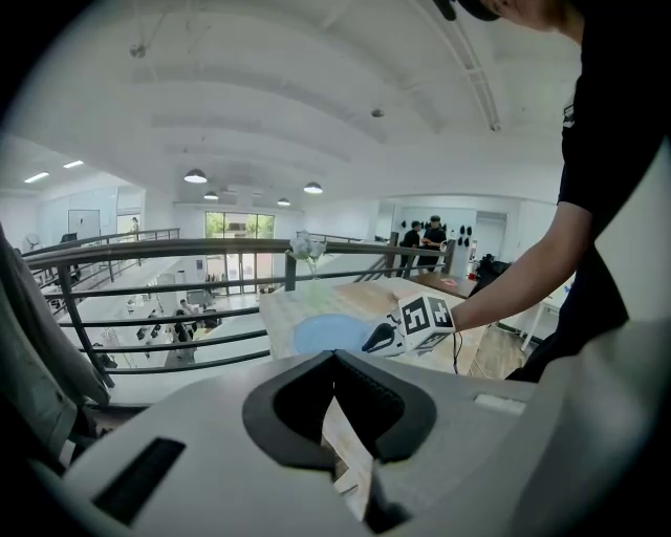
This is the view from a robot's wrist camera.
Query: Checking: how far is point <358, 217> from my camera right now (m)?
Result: Roughly 4.53 metres from the viewpoint.
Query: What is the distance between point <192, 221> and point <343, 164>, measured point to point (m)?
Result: Just about 5.67 metres.
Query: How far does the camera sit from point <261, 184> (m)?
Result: Roughly 5.13 metres.
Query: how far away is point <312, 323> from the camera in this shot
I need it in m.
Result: Maybe 0.52 metres.
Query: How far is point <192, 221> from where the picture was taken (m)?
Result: About 4.50 metres.
